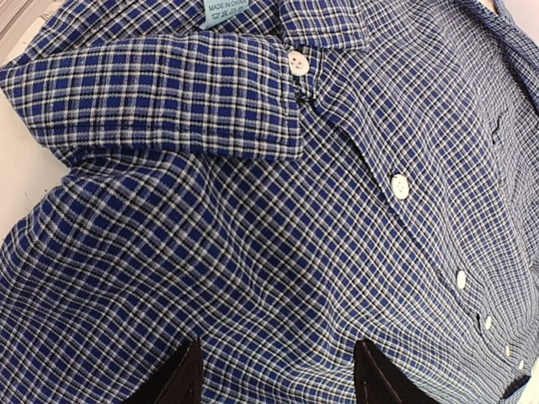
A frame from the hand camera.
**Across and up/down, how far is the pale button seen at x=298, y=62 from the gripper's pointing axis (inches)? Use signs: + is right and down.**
0.3, -3.8

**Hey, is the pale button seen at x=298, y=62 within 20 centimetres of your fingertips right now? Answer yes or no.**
yes

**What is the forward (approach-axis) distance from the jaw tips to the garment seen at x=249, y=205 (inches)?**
1.0

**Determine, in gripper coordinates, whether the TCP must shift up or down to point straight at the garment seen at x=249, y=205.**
up

